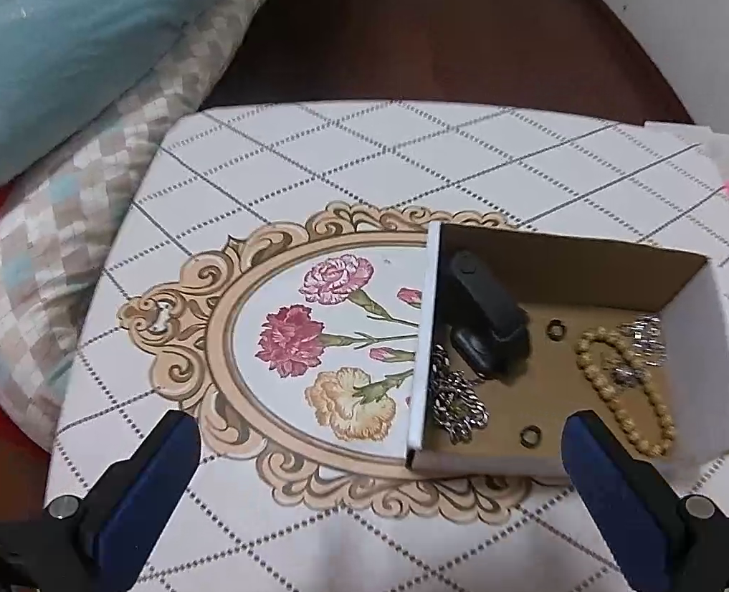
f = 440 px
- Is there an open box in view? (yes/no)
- Yes
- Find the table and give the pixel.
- (304, 157)
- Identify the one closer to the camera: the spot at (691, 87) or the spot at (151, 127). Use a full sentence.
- Between the spot at (691, 87) and the spot at (151, 127), the one that comes first in depth is the spot at (151, 127).
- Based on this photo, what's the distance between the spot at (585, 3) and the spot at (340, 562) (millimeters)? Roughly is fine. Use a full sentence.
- distance from the spot at (585, 3) to the spot at (340, 562) is roughly 2021 millimetres
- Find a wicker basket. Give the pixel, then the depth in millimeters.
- No wicker basket in view, so I can't say.
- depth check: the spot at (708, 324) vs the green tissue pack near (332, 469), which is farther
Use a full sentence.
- I can't spot any green tissue pack.
